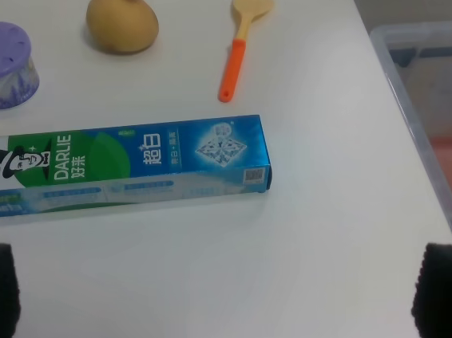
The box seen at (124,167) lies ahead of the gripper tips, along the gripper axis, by 266 mm.
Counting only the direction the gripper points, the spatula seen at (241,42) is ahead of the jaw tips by 443 mm.
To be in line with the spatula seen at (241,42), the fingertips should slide 37 mm right.
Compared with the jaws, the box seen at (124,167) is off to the left.
